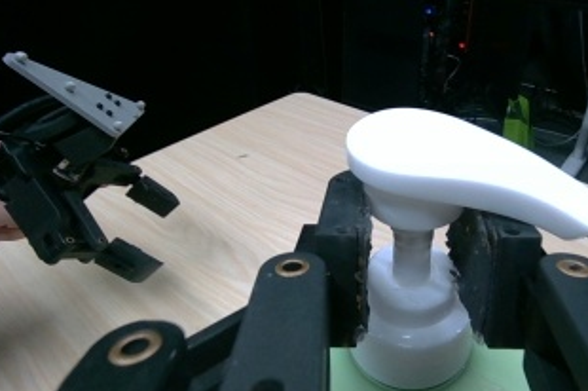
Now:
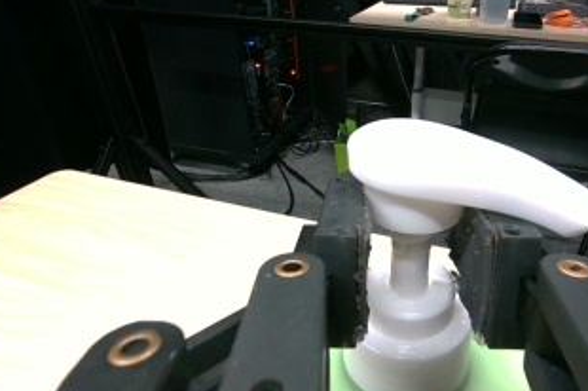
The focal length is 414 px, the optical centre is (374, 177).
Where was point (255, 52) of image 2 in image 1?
[431, 20]
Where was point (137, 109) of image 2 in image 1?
[324, 61]
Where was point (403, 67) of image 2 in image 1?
[586, 50]
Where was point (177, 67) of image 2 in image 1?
[363, 27]
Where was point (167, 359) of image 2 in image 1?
on the gripper
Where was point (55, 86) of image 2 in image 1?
[264, 34]
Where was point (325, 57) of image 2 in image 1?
[503, 31]
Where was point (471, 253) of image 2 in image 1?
on the gripper
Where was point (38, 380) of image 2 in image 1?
hidden
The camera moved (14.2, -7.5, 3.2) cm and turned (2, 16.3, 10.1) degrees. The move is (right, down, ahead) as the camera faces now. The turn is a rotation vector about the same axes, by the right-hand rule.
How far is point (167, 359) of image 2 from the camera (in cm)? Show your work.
In image 1: it moves with the camera, so can't triangulate
Depth ≈ 5.4 cm
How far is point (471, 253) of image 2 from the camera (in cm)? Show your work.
In image 1: it moves with the camera, so can't triangulate
Depth ≈ 9.0 cm
